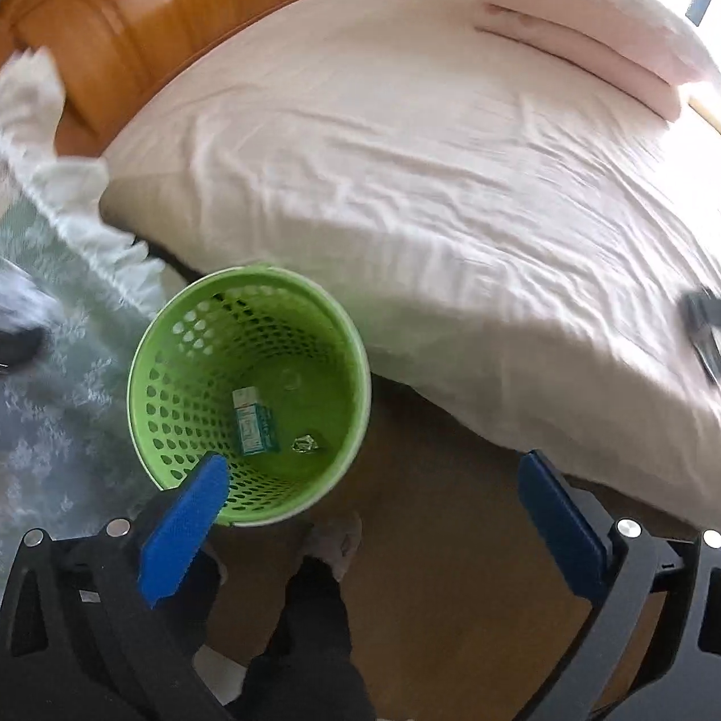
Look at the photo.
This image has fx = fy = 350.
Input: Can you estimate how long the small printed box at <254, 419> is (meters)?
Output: Approximately 0.104 meters.
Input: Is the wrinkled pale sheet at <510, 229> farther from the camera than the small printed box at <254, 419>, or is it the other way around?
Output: It would be the small printed box.
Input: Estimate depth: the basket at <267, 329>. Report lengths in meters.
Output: Roughly 0.476 meters from the viewpoint.
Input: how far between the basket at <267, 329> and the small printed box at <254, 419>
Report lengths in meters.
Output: approx 0.144 meters
